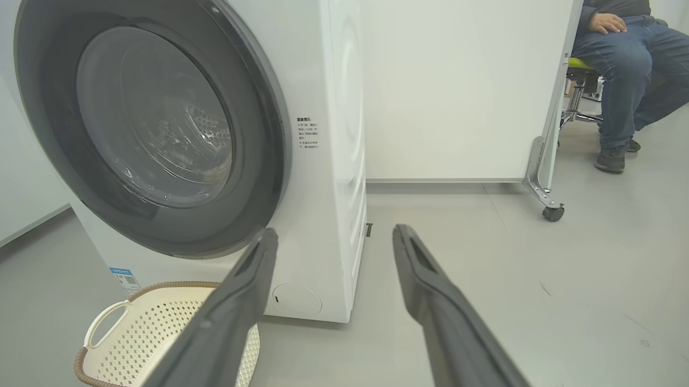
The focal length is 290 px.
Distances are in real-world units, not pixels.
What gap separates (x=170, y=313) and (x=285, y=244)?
29.5 centimetres

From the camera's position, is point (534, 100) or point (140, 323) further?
point (534, 100)

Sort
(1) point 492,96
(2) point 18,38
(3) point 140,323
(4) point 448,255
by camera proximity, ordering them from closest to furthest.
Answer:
(2) point 18,38 < (3) point 140,323 < (4) point 448,255 < (1) point 492,96

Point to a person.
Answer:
(628, 62)

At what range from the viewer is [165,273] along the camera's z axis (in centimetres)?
56.6

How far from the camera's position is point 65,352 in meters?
0.577

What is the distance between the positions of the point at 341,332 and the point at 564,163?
4.337 feet

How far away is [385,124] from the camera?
1092 millimetres

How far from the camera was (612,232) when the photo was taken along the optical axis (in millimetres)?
900

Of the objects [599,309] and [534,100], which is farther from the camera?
[534,100]

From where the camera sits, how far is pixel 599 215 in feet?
3.215

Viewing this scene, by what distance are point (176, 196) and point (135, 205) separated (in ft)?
0.237

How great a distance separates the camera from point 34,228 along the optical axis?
1001 mm

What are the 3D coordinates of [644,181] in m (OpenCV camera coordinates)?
(1.230, -0.050, 1.188)

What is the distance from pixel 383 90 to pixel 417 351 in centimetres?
81.6

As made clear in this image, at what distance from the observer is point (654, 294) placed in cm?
68.5

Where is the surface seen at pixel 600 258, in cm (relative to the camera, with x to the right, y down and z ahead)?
(70.3, 17.9, 80.3)

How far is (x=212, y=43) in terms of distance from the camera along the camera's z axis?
0.346m
